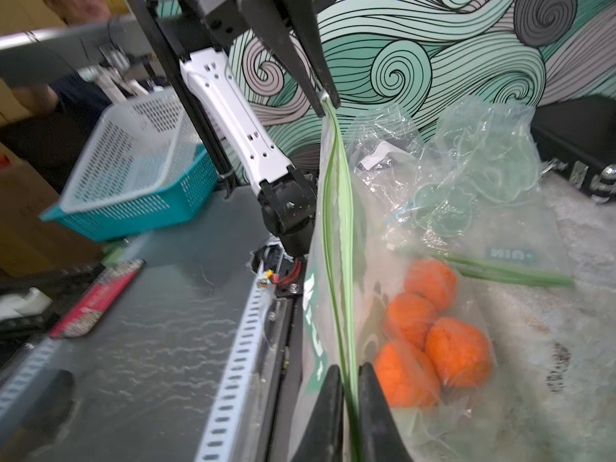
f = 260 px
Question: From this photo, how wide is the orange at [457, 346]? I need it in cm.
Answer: Looks like 6.5 cm.

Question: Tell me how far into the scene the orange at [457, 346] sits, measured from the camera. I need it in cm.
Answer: Approximately 28.6 cm.

